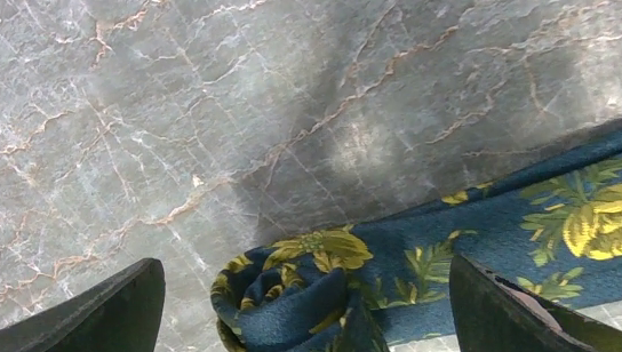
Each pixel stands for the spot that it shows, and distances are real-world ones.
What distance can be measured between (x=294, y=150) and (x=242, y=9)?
0.05 meters

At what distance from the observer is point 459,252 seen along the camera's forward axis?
0.15 meters

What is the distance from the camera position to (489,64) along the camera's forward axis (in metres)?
0.14

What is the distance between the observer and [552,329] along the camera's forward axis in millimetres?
88

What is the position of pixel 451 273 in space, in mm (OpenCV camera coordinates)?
(41, 29, 145)

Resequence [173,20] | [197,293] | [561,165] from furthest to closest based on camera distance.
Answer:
[197,293] > [173,20] > [561,165]

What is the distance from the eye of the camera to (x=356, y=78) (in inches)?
6.18

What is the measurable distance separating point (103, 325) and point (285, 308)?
0.04 metres

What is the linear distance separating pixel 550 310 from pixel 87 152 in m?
0.17

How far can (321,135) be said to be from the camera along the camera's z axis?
166 mm

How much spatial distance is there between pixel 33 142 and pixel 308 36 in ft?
0.41

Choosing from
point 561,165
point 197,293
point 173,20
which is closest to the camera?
point 561,165

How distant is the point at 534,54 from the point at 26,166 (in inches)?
7.76

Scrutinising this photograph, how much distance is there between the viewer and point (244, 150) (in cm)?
17.6

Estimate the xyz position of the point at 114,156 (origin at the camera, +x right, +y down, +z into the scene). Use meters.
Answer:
(-0.076, -0.008, 0.193)

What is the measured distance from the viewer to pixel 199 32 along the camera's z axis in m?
0.17

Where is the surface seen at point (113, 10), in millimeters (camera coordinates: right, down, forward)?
(-68, -56, 173)

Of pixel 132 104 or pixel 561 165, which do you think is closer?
pixel 561 165

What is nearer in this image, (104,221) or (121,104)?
(121,104)

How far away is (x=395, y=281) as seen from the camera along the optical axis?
0.520ft

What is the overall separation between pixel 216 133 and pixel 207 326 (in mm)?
88

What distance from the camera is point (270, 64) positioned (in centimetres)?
16.3
